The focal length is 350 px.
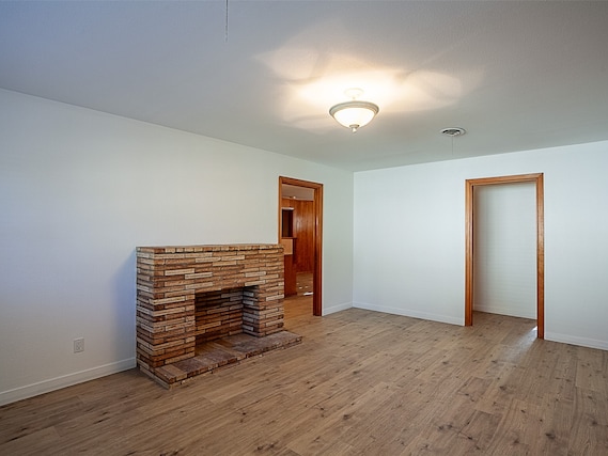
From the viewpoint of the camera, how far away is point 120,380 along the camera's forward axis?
305 cm

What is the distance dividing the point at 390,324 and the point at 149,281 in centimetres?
326

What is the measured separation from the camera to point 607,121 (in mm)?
3110

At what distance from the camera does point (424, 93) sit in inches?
101

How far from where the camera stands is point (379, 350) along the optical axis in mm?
3761

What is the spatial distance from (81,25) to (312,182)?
3.65m

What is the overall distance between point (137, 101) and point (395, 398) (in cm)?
316

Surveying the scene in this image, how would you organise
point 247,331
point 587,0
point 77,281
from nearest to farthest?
point 587,0 → point 77,281 → point 247,331

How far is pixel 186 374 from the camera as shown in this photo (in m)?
2.97

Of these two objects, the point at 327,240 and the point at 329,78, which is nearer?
the point at 329,78

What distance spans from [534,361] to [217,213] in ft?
12.2

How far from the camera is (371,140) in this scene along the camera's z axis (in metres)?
3.94

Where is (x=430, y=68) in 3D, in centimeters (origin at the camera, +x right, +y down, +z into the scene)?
(81, -103, 220)

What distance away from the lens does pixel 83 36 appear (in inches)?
76.6

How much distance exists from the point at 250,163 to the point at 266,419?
2924 mm

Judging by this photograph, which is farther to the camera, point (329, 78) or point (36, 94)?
point (36, 94)

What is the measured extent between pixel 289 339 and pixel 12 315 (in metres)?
2.45

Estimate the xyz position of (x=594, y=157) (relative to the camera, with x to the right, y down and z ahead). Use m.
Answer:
(3.31, -0.80, 3.83)

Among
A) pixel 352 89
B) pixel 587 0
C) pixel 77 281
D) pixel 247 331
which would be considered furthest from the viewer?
pixel 247 331

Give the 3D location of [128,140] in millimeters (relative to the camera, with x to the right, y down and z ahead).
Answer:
(-1653, -829, 3335)

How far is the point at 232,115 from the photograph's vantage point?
3160 mm

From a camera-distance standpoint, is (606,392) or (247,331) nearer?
(606,392)

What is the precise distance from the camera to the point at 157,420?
2404 millimetres
